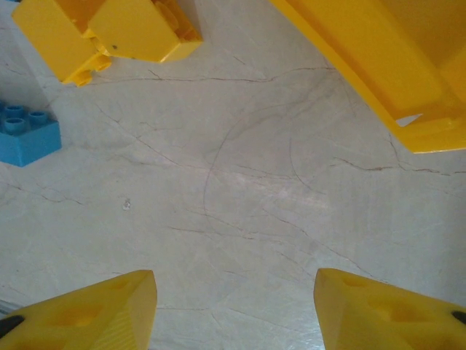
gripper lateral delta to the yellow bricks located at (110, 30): left 5 centimetres
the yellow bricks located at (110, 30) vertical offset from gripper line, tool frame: up 7 centimetres
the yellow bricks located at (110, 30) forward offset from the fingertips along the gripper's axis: 6 centimetres
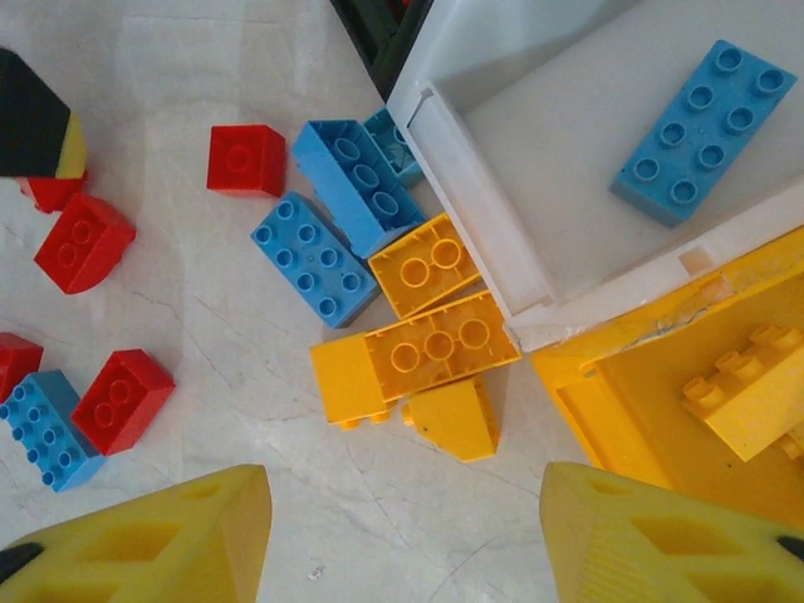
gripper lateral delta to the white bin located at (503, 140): right 5 centimetres
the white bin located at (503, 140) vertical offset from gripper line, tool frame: up 4 centimetres
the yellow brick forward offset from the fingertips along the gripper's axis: 7 centimetres
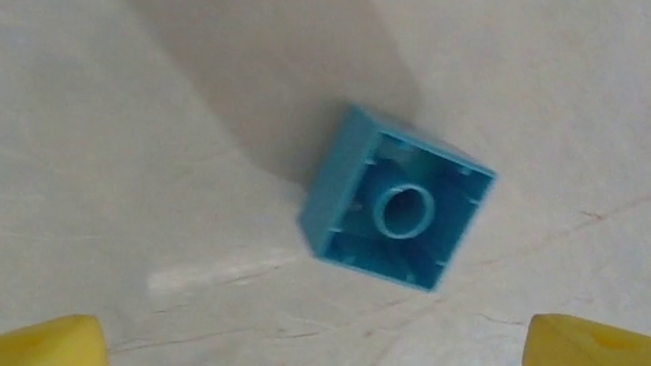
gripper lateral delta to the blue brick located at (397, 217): right 2 centimetres
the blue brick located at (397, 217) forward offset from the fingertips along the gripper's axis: 4 centimetres
